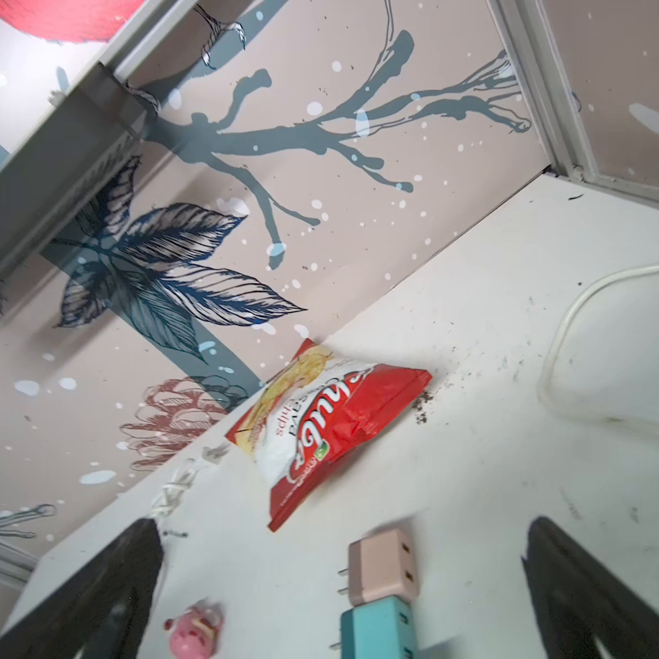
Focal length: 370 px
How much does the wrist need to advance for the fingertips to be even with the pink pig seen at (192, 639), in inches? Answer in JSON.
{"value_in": 4.4}
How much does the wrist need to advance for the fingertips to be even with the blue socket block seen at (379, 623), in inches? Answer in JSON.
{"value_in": 2.8}
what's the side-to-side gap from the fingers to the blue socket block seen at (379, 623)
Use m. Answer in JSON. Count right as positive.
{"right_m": 0.026}
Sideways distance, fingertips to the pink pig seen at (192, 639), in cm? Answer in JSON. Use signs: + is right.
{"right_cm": -13.0}
